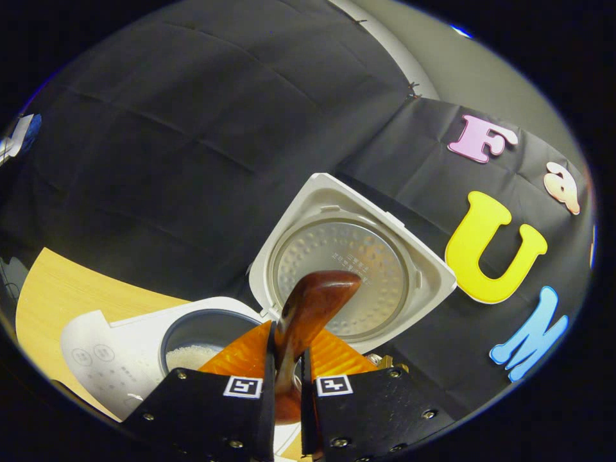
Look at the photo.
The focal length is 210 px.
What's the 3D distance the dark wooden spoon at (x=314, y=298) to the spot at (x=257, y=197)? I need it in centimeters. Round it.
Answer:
Straight line: 71 centimeters.
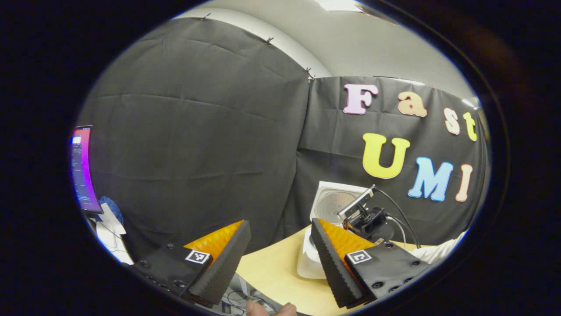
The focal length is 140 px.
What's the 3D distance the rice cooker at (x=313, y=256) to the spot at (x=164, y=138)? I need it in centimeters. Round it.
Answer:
Straight line: 82 centimeters.
